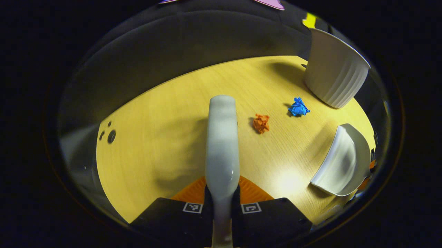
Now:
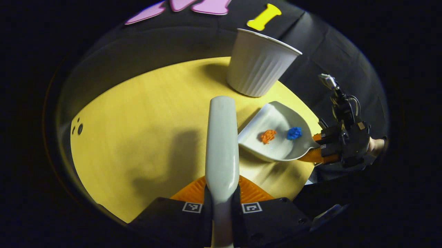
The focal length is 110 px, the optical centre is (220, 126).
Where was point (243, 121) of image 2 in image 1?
[320, 145]
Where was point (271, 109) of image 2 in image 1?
[343, 132]
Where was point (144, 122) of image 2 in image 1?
hidden
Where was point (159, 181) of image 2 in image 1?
hidden
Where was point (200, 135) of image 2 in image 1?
hidden
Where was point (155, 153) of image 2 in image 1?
hidden
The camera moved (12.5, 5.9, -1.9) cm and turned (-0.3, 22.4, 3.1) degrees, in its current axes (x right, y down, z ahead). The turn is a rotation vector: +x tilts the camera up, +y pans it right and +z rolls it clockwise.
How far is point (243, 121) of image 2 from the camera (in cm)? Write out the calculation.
In image 1: (320, 145)
Lens distortion: too large to triangulate
Depth ≈ 33.0 cm
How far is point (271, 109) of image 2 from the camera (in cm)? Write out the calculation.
In image 1: (343, 132)
Lens distortion: too large to triangulate
Depth ≈ 33.9 cm
